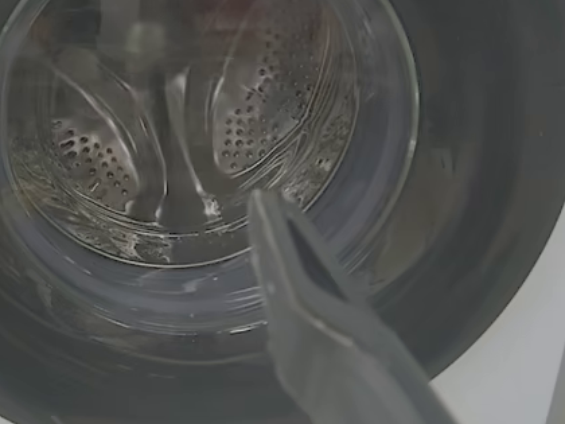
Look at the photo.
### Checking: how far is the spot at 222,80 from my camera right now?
49.0 cm

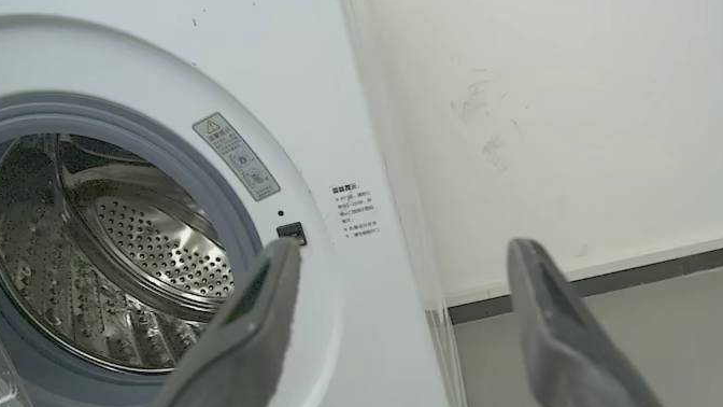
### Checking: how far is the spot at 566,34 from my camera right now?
95.7 cm

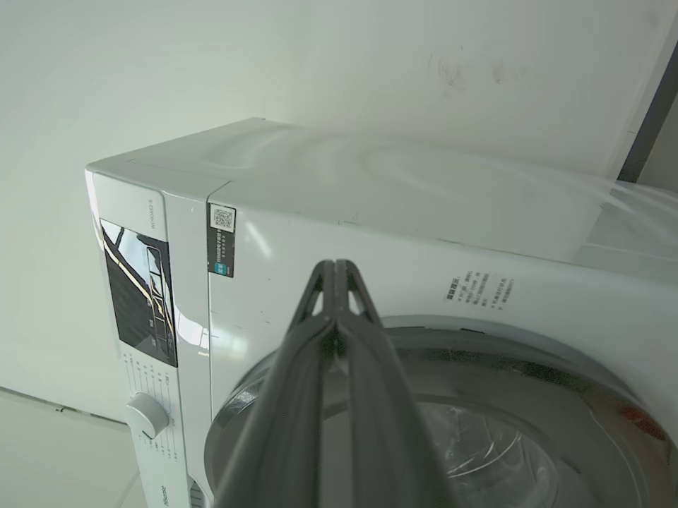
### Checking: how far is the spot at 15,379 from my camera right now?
137.7 cm

